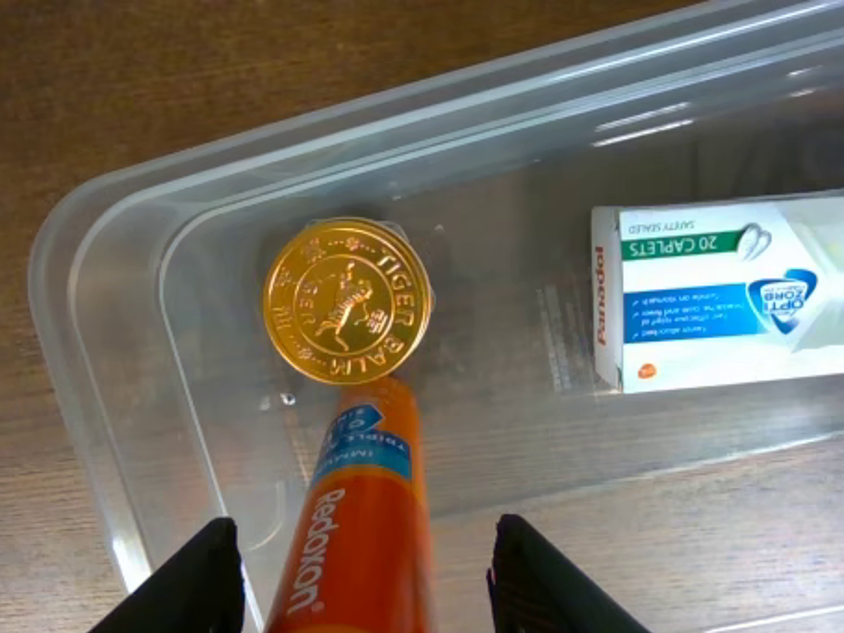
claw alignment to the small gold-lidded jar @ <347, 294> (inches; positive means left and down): 0.2, -0.7
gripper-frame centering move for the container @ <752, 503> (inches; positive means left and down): -5.2, 2.8
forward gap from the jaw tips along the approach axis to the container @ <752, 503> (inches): 3.5
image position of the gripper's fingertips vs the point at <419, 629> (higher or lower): higher
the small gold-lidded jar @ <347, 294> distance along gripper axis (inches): 2.5
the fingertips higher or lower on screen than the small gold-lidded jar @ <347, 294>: lower
